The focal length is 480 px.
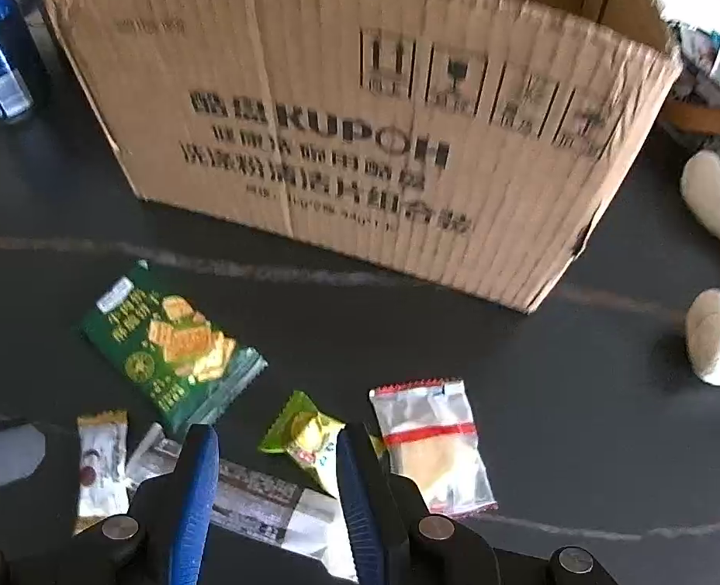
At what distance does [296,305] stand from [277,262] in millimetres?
27

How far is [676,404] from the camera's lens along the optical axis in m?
0.21

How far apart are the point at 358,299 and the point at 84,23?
0.584 ft

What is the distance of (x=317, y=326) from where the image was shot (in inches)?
8.88

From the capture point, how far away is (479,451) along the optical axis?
19.8 centimetres

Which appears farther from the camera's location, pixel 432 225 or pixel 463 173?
pixel 432 225

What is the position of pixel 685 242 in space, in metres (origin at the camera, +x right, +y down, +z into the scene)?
(0.224, -0.035, 0.269)

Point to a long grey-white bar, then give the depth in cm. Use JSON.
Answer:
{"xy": [261, 492], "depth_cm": 17.2}

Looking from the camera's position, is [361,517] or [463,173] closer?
[361,517]

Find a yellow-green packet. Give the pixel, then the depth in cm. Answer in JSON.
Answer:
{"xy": [307, 434], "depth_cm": 18.5}

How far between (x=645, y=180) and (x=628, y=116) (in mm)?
218

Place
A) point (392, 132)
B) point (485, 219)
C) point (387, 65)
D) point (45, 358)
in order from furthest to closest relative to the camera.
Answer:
1. point (45, 358)
2. point (485, 219)
3. point (392, 132)
4. point (387, 65)

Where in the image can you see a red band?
(432,431)

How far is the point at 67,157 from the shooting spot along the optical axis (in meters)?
0.28

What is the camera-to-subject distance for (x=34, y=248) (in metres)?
0.24

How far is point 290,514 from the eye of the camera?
0.17 m

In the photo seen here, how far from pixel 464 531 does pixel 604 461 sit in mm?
161

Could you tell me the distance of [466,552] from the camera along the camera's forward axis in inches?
2.72

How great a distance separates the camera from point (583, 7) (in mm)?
209

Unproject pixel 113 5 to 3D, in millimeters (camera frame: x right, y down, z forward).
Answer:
(-85, -108, 136)
